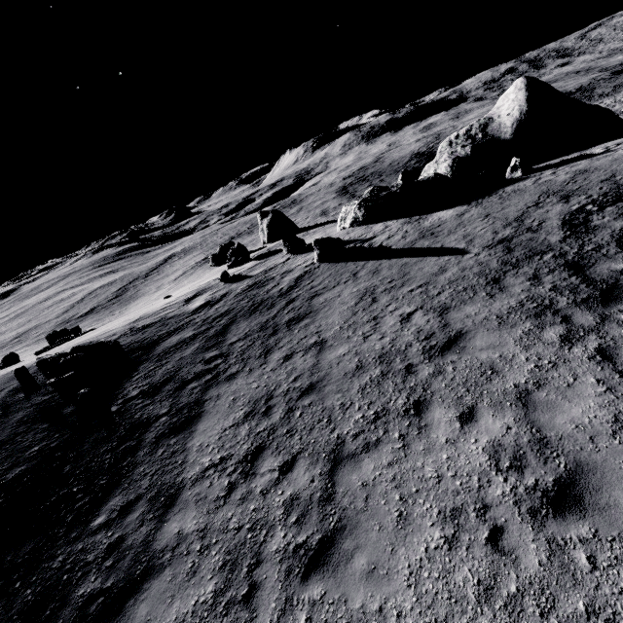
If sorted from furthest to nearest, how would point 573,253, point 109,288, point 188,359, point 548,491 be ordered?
point 109,288 → point 188,359 → point 573,253 → point 548,491

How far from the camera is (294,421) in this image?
8219 mm

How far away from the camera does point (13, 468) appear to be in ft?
31.2

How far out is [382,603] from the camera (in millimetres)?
4629

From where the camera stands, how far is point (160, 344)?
15.1m

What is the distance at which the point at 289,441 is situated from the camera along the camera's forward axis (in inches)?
304

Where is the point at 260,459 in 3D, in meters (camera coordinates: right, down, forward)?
(-1.24, 3.60, 7.56)

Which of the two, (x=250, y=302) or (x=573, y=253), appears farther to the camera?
(x=250, y=302)

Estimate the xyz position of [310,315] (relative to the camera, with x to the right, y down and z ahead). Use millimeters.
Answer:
(-59, 178, 12648)

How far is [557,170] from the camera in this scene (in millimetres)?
18078

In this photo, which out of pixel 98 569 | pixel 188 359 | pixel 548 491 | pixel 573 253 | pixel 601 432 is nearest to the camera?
pixel 548 491

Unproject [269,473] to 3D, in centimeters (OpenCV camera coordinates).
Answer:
(-97, 373, 716)

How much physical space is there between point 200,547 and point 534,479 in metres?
6.40

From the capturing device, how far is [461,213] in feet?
54.8

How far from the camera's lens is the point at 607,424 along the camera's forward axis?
558cm

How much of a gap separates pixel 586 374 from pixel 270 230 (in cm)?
3947

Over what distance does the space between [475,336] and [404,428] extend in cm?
350

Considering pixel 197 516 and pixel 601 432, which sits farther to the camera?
pixel 197 516

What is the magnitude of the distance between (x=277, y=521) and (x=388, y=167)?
238ft

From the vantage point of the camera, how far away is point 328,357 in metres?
9.95

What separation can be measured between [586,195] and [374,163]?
7308cm

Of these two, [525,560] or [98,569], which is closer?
[525,560]

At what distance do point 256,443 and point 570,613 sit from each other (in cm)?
624
